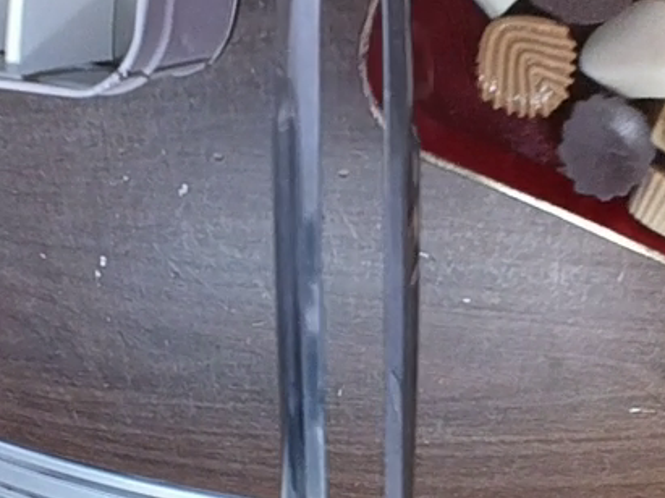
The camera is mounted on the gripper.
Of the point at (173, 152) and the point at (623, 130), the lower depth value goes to the point at (623, 130).
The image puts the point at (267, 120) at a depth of 173 mm.
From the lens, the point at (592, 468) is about 207 mm away.
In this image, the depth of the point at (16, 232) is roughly 211 mm.
